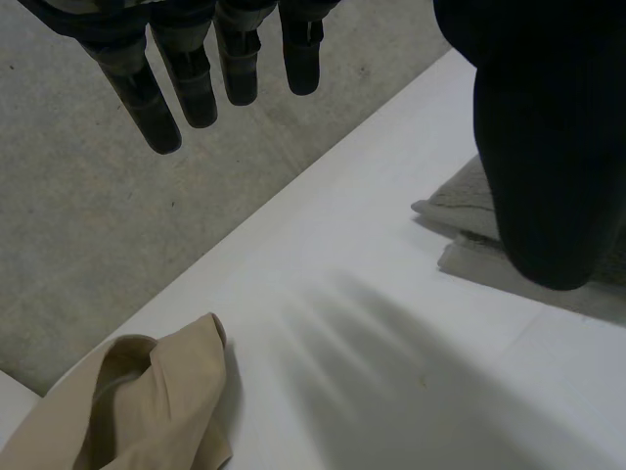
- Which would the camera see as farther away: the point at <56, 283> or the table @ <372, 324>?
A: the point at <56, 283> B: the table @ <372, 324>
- A
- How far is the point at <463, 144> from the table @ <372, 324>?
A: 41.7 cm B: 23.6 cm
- B
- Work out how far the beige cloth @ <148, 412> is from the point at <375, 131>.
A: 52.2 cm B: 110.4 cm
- A
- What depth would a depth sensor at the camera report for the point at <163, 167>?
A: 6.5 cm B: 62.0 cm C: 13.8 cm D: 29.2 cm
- B
